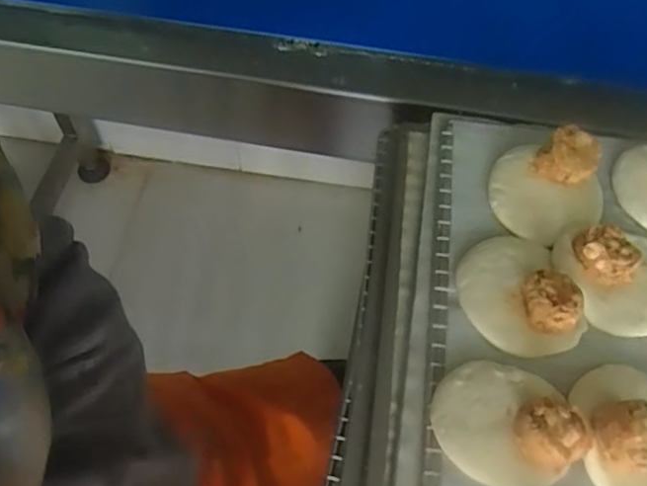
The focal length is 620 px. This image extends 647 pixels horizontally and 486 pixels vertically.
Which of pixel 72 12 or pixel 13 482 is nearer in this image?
pixel 13 482

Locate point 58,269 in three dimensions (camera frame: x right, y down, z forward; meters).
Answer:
(-0.136, 0.013, 0.311)

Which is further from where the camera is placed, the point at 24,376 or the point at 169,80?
the point at 169,80

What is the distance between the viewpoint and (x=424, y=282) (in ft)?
1.475

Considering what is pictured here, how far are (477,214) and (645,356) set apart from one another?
0.482 ft

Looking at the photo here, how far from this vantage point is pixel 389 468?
1.302ft

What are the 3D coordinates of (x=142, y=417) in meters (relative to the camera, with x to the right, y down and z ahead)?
(-0.092, 0.089, 0.310)

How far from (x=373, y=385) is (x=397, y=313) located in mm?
54

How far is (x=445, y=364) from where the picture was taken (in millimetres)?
416

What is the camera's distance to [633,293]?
1.416ft

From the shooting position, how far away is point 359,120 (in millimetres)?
631

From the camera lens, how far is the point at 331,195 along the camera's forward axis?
145.9cm

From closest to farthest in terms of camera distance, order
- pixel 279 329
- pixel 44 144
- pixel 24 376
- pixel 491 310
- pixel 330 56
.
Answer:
pixel 24 376 < pixel 491 310 < pixel 330 56 < pixel 279 329 < pixel 44 144

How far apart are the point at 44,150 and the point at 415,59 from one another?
4.055 ft

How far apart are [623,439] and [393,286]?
0.573 ft

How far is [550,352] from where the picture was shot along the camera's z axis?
0.417 metres

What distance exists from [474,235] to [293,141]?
29.3 centimetres

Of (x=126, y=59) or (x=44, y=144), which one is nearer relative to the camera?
(x=126, y=59)

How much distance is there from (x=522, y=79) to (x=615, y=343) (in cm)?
26.9

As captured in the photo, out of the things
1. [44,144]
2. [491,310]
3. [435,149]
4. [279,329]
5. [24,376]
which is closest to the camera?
[24,376]

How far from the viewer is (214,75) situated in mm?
614

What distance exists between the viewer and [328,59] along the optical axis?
0.616 m

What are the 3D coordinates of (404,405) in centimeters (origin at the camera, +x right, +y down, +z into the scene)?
(5.4, 10.8, 41.1)
